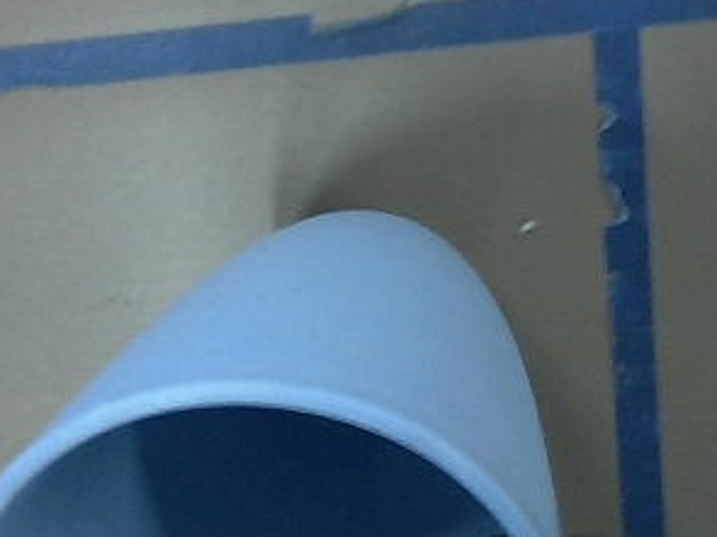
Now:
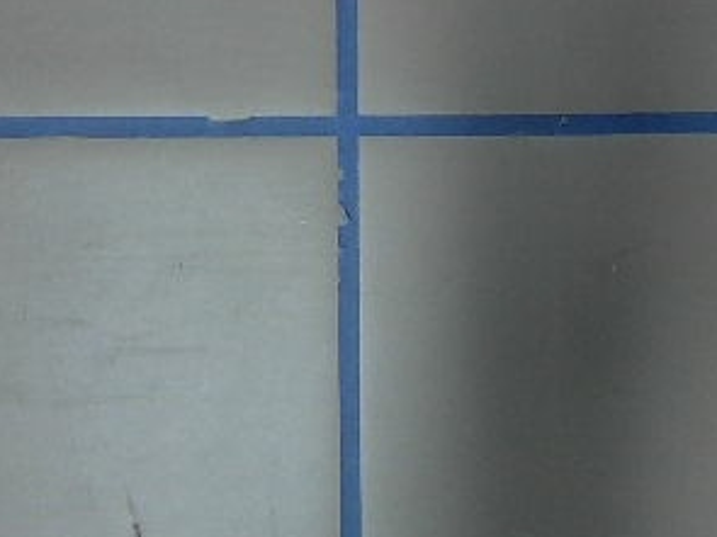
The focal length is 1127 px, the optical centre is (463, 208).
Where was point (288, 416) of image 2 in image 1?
out of view
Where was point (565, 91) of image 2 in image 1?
out of view
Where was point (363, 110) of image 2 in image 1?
out of view
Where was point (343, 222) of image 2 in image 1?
[618, 217]
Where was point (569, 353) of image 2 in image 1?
out of view
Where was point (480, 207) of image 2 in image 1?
out of view
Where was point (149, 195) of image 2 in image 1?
[208, 194]
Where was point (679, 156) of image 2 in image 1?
out of view
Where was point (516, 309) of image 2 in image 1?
out of view
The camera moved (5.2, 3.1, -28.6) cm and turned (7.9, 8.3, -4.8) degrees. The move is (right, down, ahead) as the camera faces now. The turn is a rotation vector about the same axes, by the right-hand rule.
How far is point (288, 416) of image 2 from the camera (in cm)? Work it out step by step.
Match in image 1: out of view, so can't triangulate
Estimated depth ≈ 54.0 cm
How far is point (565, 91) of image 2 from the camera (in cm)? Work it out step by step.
Match in image 1: out of view, so can't triangulate
Estimated depth ≈ 52.8 cm
